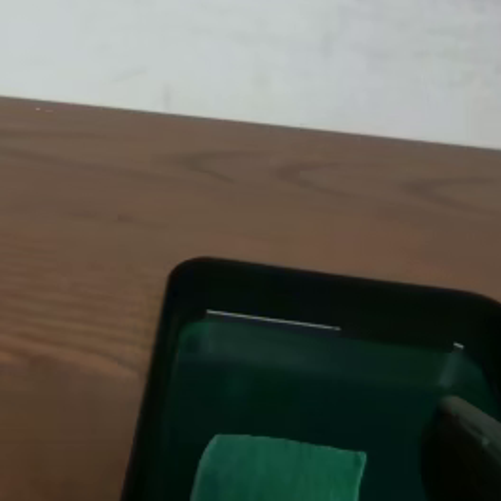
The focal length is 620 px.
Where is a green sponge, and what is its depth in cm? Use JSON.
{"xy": [278, 484], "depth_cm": 23.6}
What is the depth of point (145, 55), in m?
0.575
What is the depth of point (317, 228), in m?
0.451
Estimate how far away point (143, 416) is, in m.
0.263
